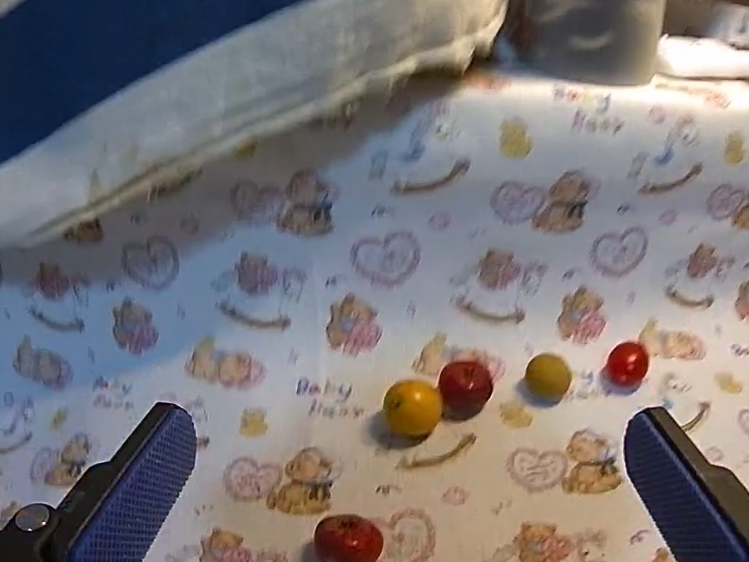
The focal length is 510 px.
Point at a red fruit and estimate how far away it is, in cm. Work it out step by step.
Location: (466, 382)
Edges: (456, 360), (476, 414)
Span in the image = sqrt((476 - 456)**2 + (414 - 360)**2) = 58 px
Actual span ~ 2.9 cm
Depth = focal length * actual span / span in the image = 510 * 2.9 / 58 = 25.5 cm
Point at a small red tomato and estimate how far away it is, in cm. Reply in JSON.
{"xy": [346, 544], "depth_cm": 16.8}
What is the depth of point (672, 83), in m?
0.251
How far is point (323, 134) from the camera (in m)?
0.232
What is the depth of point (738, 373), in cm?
25.3
